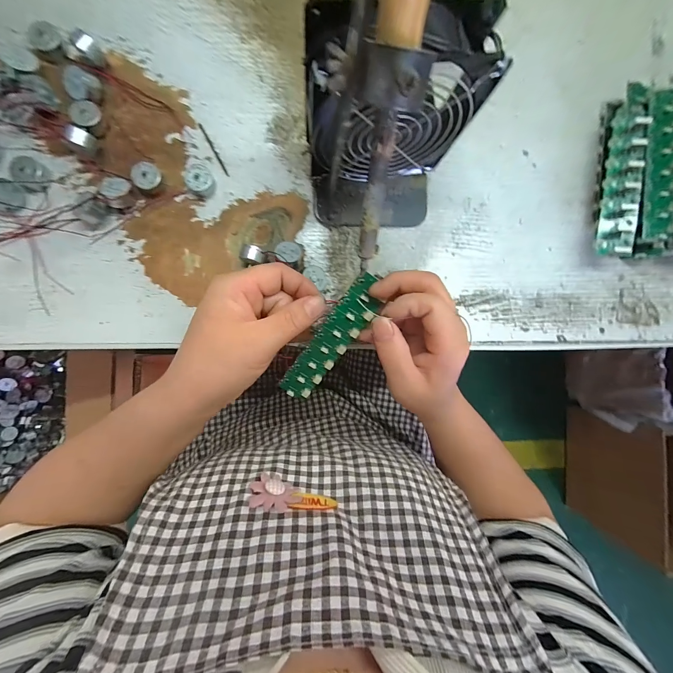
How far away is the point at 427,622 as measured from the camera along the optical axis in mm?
162

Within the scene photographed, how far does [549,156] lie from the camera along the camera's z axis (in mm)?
297

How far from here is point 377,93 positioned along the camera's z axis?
12.8 cm

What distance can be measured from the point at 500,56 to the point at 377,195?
105mm

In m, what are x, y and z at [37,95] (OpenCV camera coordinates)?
(-0.246, -0.198, 0.238)

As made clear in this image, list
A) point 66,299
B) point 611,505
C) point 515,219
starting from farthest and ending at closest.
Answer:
1. point 611,505
2. point 515,219
3. point 66,299

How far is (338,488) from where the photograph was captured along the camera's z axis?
9.11 inches

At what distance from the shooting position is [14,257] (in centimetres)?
25.1

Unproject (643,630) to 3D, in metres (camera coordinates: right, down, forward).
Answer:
(1.126, 1.078, 1.062)

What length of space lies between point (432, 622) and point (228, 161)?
0.37 m

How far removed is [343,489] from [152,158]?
1.085 feet

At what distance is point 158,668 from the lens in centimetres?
13.4

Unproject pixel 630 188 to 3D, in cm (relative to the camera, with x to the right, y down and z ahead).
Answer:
(27.1, -13.6, 26.6)

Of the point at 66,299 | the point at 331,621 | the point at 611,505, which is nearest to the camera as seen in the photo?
the point at 331,621

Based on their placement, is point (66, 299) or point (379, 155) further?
point (66, 299)

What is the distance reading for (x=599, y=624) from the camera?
194 mm

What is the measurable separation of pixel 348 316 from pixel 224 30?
0.29 metres

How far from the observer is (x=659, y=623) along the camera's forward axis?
3.373ft

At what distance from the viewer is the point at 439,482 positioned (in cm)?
26.1

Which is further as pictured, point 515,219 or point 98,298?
point 515,219

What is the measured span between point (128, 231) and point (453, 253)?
0.31 m

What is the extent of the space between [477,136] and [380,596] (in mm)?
390

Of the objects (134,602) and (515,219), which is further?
(515,219)
